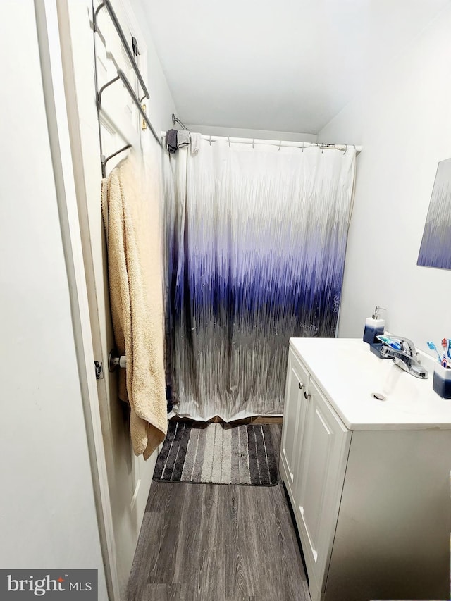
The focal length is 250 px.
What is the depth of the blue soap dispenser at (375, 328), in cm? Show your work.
Edge pixels: (377, 306), (372, 344)
Real span parallel to the image plane: about 20.4 cm
Span in pixels = sqrt((377 - 372)^2 + (344 - 306)^2) = 38 px
Distance = focal length * real span / span in pixels = 250 * 20.4 / 38 = 134.2 cm
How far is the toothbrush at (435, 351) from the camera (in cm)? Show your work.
Edge pixels: (428, 341), (443, 363)
Real span parallel to the image plane: about 10.1 cm
Span in pixels = sqrt((443 - 428)^2 + (363 - 341)^2) = 27 px
Distance = focal length * real span / span in pixels = 250 * 10.1 / 27 = 93.5 cm
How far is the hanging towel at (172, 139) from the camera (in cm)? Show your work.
Edge pixels: (171, 128), (171, 153)
Real span parallel to the image plane: about 14.6 cm
Span in pixels = 153 - 128 = 25 px
Distance = focal length * real span / span in pixels = 250 * 14.6 / 25 = 146.0 cm
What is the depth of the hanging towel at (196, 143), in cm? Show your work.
Edge pixels: (195, 133), (195, 153)
Real span parallel to the image plane: about 12.0 cm
Span in pixels = 153 - 133 = 20 px
Distance = focal length * real span / span in pixels = 250 * 12.0 / 20 = 150.0 cm
